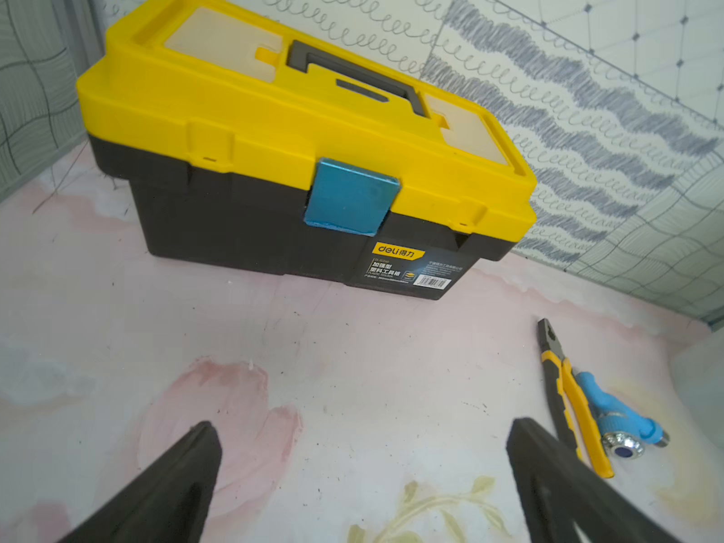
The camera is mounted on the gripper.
the surface at (7,259) depth ... 10.1 inches
the surface at (598,231) or the surface at (389,449) in front ... The surface at (389,449)
farther from viewpoint the surface at (441,123) vs the surface at (66,67) ... The surface at (66,67)
the surface at (316,235) or the surface at (328,305) farther away ... The surface at (328,305)
